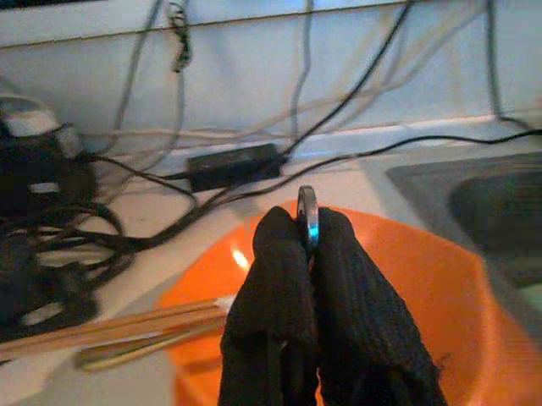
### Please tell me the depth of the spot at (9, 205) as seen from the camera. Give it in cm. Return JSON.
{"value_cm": 42.2}

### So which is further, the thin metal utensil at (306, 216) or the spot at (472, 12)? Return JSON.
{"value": "spot at (472, 12)"}

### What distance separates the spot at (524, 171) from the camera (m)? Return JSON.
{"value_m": 0.455}

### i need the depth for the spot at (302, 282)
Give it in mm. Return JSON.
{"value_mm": 65}

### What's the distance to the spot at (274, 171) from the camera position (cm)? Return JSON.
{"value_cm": 49.4}

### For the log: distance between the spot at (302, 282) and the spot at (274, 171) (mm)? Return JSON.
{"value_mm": 433}

